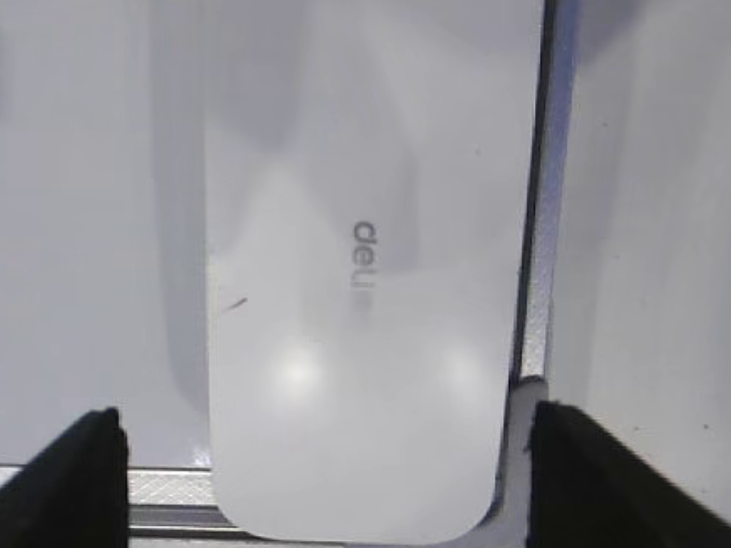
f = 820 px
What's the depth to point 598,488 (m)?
About 0.096 m.

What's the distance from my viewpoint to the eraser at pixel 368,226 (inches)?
Close to 6.2 in.

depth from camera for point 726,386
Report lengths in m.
I'd say 0.216 m.

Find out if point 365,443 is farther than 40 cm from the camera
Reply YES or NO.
NO

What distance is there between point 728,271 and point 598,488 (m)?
That's roughly 0.129 m.

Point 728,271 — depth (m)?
Around 0.207 m.

